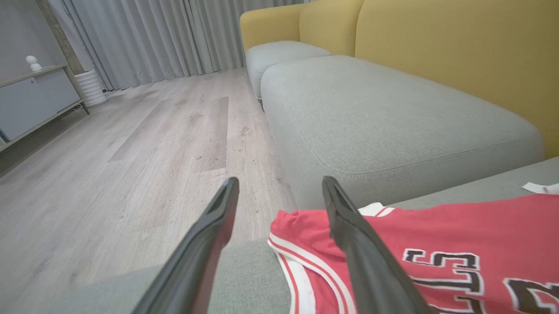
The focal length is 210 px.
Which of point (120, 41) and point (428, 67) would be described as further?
point (120, 41)

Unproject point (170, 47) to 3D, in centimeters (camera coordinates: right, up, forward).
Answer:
(-147.7, 161.7, 282.2)

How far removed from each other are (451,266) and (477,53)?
747 mm

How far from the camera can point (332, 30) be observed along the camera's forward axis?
147.7cm

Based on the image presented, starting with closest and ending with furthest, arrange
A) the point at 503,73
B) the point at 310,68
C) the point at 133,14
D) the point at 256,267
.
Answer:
the point at 256,267, the point at 503,73, the point at 310,68, the point at 133,14

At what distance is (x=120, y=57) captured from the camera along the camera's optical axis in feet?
8.978

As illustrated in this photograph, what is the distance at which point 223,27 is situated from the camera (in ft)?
9.235

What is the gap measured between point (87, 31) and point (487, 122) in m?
3.858

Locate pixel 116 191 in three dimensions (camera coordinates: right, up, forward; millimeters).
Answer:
(-784, -115, 1005)

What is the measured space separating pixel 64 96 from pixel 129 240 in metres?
1.969

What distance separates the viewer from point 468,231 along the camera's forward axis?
8.41 inches

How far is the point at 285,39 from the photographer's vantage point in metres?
2.253

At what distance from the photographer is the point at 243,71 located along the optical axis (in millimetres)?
2804

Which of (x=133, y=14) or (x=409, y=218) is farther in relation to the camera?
(x=133, y=14)

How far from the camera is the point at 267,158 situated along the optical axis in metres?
1.083

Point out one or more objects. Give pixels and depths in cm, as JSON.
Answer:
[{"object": "wooden floor", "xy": [131, 152], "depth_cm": 131.0}, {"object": "yellow backrest", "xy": [458, 56], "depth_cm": 67.5}]

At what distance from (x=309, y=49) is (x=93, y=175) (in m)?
1.611

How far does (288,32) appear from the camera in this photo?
221.3 cm
